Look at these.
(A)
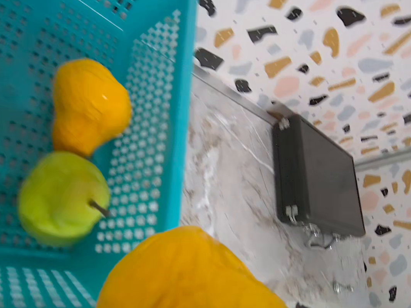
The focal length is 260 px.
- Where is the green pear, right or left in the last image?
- left
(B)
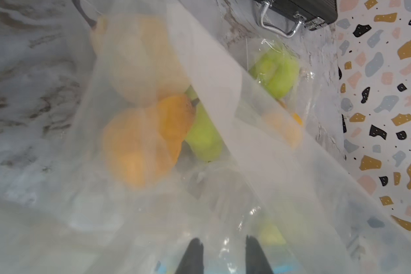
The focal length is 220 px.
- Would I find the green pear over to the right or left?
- right
